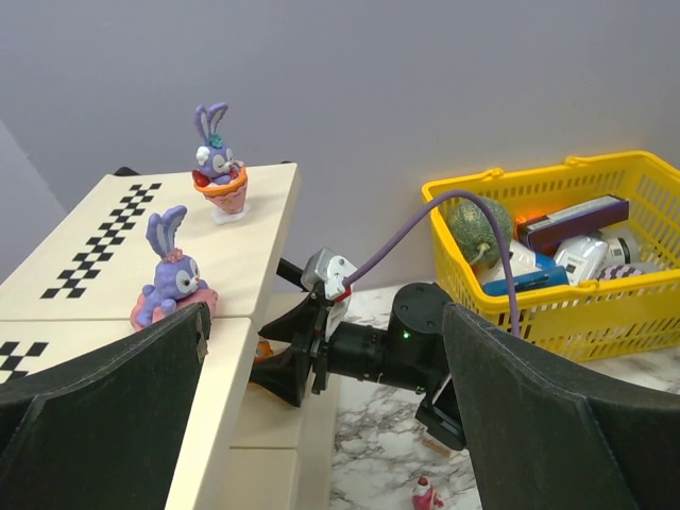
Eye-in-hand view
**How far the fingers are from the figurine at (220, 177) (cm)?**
27.1 centimetres

